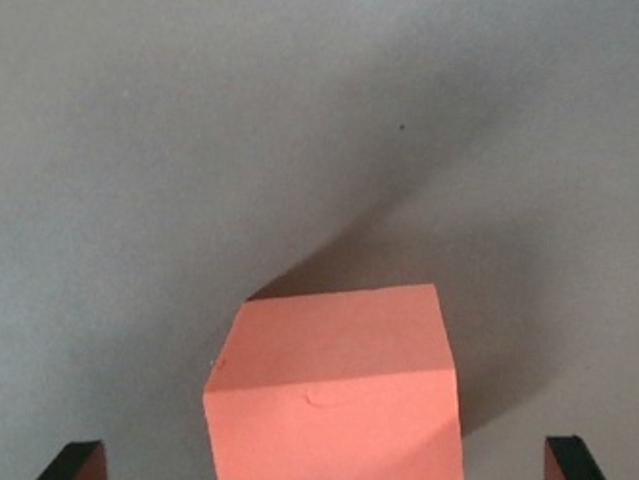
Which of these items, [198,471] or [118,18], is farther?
[198,471]

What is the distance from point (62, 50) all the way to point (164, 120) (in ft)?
0.11

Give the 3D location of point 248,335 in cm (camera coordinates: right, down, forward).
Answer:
(-1.9, 2.5, 20.3)

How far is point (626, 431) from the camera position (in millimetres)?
240

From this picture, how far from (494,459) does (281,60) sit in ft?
0.48

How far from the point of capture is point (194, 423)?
24.7cm

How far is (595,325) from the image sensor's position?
230 mm

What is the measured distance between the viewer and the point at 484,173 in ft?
0.71

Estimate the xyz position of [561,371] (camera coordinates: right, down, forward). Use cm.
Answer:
(7.7, 4.2, 23.5)

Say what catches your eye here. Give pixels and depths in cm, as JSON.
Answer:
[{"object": "orange block", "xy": [340, 438], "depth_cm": 16.9}]

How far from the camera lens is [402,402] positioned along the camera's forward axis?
0.17 m

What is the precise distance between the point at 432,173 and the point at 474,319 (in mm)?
49

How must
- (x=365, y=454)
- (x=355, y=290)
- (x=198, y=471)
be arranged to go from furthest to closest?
(x=198, y=471) > (x=355, y=290) > (x=365, y=454)

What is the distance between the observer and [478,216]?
0.22m

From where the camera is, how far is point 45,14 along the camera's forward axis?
209 millimetres

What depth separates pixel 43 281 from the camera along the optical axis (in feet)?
0.77

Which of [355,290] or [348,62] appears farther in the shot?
[355,290]

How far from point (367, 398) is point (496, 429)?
93 mm
